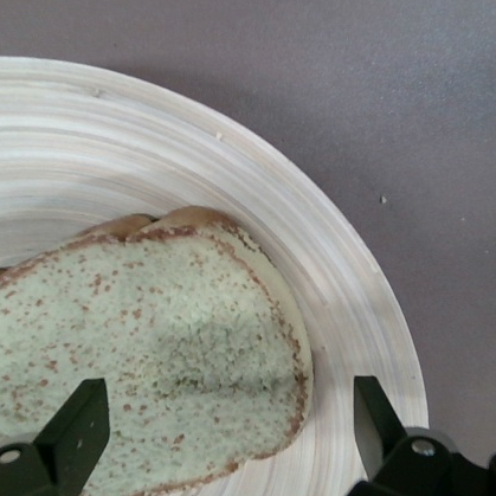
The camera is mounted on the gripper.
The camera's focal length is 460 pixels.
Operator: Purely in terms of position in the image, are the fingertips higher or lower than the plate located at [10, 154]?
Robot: The fingertips are lower in the image.
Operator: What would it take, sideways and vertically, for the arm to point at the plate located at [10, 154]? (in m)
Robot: You'd go 0.080 m to the left and 0.084 m up.
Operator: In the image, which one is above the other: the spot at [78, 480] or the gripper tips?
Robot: In the image, the gripper tips are above the spot at [78, 480].
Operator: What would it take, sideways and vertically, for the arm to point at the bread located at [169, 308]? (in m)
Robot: You'd go 0.022 m to the left and 0.029 m up.
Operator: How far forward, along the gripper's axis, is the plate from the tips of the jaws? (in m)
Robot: Approx. 0.011 m.
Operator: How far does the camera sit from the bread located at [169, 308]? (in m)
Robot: Estimated at 0.164 m.
